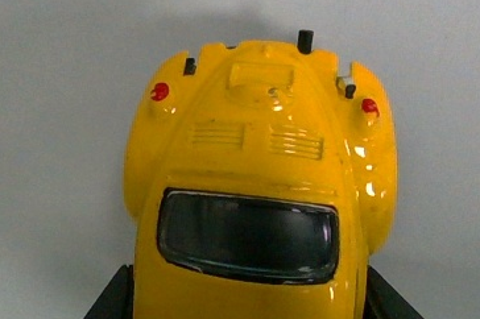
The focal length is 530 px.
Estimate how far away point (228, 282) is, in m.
0.07
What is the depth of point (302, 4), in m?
0.10
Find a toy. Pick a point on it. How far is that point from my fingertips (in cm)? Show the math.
Where the fingertips would meet: pixel (232, 271), depth ≈ 10.2 cm
Toy: pixel (252, 270), depth ≈ 7.4 cm
Ahead = object depth − fingertip depth = 7.4 − 10.2 = -2.8 cm
Right of the fingertips ≈ 0.0 cm
Down from the fingertips ≈ -0.6 cm
Distance = √(ahead² + right² + down²) = √((-2.8)² + 0.0² + (-0.6)²) = 2.9 cm
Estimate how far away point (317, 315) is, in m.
0.07
